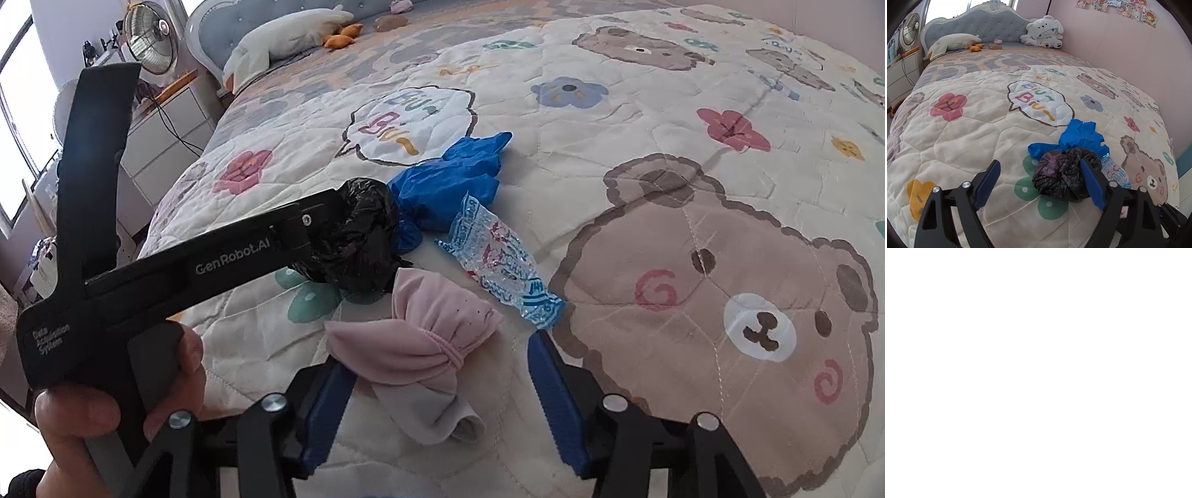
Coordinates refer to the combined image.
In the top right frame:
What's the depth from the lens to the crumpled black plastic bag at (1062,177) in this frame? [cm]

Looks like 10.3cm.

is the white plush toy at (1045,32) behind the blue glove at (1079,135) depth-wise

Yes

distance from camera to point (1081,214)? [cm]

The camera is 11.0cm from point (1081,214).

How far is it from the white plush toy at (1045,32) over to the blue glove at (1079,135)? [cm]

Estimated: 188.2cm.

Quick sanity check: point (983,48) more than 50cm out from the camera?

Yes

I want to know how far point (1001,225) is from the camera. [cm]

Approximately 8.5cm.

